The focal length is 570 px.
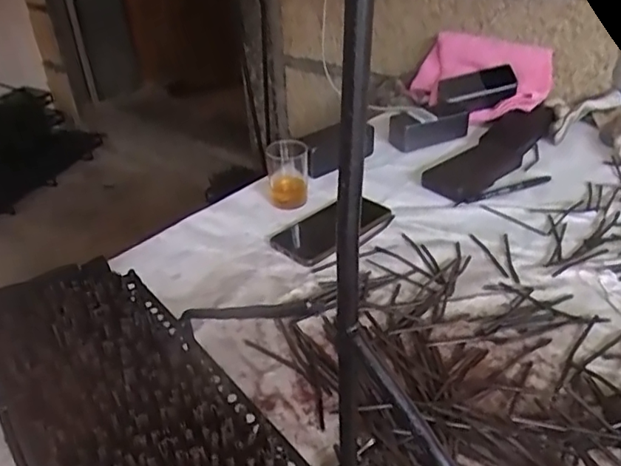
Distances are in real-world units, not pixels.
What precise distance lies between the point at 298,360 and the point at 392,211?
1.019 feet

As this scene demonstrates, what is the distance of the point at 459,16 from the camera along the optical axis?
1.223 meters

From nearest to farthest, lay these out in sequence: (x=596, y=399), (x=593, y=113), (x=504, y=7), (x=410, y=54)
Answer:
(x=596, y=399), (x=593, y=113), (x=504, y=7), (x=410, y=54)

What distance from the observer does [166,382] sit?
387 mm

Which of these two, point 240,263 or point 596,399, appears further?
point 240,263

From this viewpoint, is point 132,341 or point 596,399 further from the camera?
point 596,399

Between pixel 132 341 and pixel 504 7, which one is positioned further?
pixel 504 7

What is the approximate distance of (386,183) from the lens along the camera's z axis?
2.855 feet

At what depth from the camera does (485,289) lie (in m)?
0.644

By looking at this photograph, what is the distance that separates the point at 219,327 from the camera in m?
0.601

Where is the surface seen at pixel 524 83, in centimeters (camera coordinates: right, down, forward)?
(40.5, -28.2, 107.8)

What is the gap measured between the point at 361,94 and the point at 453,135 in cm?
82.5

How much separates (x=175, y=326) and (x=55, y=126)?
1906mm

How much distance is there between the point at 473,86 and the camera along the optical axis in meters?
1.053

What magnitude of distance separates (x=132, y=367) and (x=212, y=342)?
181mm

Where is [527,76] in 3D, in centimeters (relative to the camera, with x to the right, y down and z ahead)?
(41.3, -29.7, 108.3)

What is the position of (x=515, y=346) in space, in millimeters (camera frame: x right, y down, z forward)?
(205, 114, 570)

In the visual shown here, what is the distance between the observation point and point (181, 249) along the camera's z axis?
724mm

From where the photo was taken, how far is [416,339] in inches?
22.81

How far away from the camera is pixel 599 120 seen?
100.6 centimetres

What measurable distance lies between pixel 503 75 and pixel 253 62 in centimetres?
80.4

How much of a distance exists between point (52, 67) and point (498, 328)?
2.066 metres

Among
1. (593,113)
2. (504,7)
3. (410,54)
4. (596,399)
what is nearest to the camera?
(596,399)
